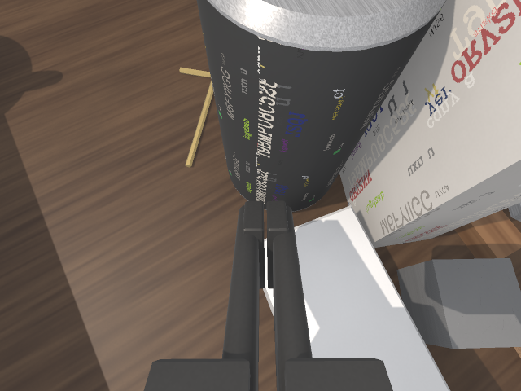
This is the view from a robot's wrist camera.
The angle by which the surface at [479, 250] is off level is 90°.
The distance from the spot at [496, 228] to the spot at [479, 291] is 0.051 m.
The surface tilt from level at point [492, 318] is 0°.
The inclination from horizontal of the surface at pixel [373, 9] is 1°.
